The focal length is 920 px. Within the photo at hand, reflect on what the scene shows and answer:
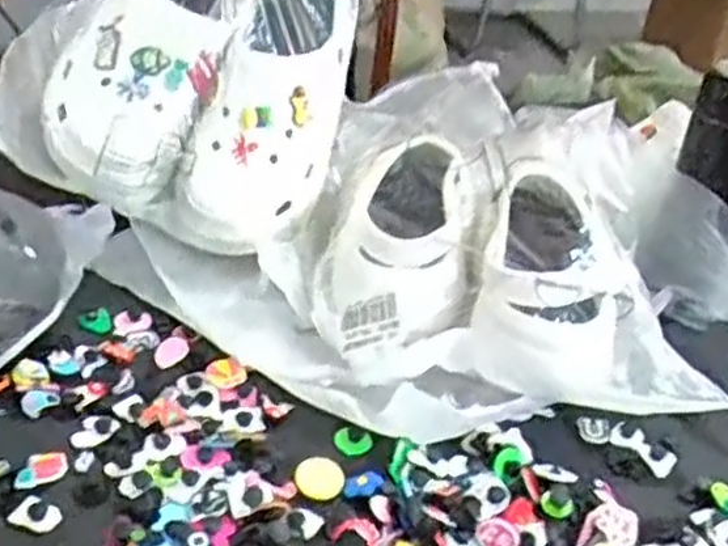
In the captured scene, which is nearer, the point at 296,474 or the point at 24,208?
the point at 296,474

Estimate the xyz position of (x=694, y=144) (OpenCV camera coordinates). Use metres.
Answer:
(0.266, -0.103, 0.746)

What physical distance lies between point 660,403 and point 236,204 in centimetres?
33.4

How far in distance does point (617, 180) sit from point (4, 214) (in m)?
0.47

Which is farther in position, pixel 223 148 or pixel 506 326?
pixel 223 148

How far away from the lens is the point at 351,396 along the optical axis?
1.972 feet

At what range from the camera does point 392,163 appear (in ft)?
2.34

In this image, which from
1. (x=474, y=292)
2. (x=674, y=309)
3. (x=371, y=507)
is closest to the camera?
(x=371, y=507)

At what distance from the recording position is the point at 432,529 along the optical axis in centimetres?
51.9

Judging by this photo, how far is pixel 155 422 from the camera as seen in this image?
58.1cm

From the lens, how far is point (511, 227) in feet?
2.14

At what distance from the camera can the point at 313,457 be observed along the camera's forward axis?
569 millimetres

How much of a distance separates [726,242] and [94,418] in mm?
474

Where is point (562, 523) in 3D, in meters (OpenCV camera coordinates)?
(0.116, 0.146, 0.532)

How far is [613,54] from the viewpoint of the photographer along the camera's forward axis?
57.14 inches

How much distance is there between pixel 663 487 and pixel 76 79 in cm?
51.4

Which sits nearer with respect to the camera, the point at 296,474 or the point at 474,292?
the point at 296,474

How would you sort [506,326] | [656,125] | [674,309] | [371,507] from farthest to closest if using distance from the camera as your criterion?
[656,125]
[674,309]
[506,326]
[371,507]

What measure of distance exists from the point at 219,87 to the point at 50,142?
133 mm

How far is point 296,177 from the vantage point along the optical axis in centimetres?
72.1

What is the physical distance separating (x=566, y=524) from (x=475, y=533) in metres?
0.05

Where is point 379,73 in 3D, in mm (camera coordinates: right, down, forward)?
(24, -320, 1497)

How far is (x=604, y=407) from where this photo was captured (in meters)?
0.60
